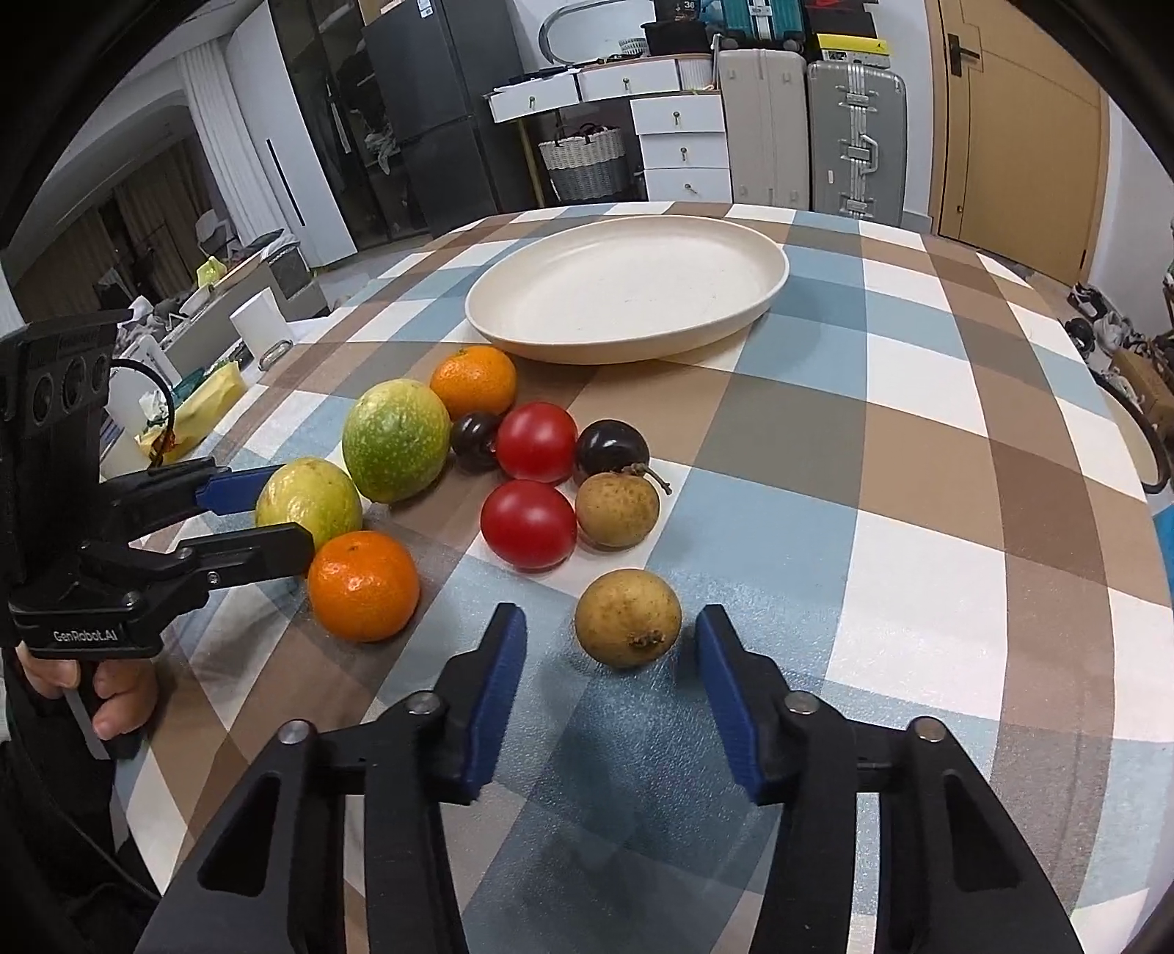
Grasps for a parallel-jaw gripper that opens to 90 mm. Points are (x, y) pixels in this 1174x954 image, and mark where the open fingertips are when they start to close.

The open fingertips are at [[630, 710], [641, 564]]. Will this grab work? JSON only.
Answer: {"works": true}

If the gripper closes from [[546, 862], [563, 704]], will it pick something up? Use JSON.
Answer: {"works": false, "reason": "misses"}

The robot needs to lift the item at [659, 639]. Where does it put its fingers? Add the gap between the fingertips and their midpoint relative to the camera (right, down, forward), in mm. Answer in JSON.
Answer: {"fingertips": [[549, 660], [712, 602]], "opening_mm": 51, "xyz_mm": [7, 36, 128]}

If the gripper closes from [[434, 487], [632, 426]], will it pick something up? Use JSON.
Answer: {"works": false, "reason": "misses"}

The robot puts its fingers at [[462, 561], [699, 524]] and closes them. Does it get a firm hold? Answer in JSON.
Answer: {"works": true}

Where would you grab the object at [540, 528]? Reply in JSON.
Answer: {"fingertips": [[466, 550], [704, 490]]}

